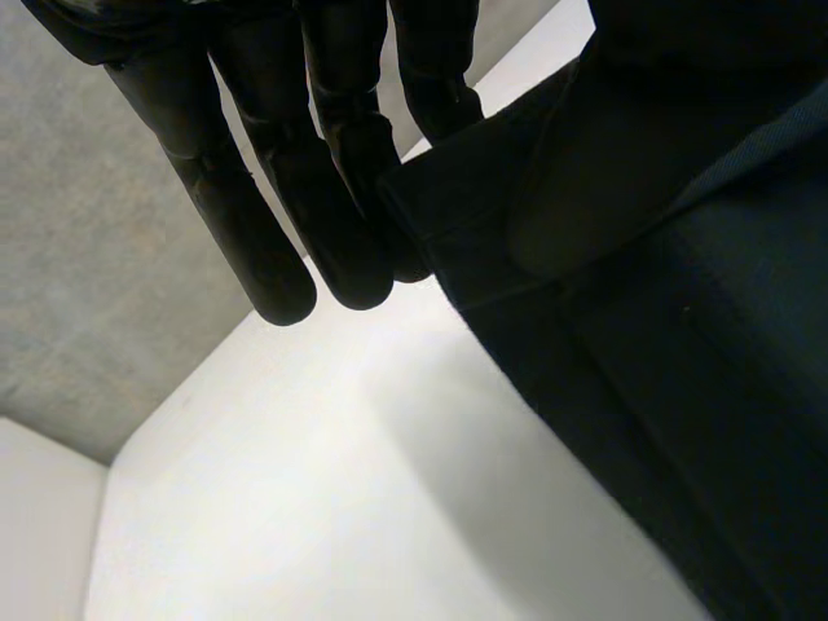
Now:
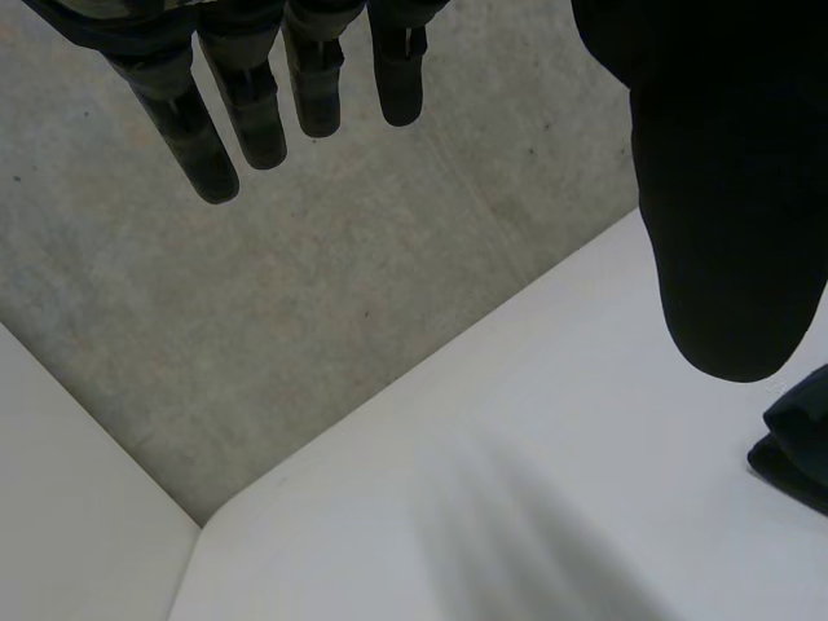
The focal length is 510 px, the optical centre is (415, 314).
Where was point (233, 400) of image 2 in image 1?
[107, 328]
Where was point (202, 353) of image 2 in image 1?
[52, 283]
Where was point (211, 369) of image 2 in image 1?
[70, 299]
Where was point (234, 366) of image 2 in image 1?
[98, 291]
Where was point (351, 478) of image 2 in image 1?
[257, 381]
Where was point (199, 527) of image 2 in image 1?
[106, 466]
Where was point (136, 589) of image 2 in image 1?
[44, 544]
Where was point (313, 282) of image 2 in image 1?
[168, 179]
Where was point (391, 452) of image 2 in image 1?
[294, 346]
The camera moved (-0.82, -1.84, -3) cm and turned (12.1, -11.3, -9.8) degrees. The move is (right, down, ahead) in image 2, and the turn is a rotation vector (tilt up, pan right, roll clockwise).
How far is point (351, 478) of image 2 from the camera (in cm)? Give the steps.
Same point in image 1: (257, 381)
Lens distortion: small
Corrected for the turn = (257, 381) rotated by (-12.1, 11.3, 9.8) degrees = (339, 470)
Shift in x = 339 - 351 = -12 px
Pixels from centre = 339 - 415 = -76 px
Depth = (focal length * move right - pixels from centre * move ahead) / shift = (510 * (-0.82) - (-76) * (-3)) / (-12) = (-418.2 - 228) / (-12) = -646.2 / (-12) = 53.9 cm
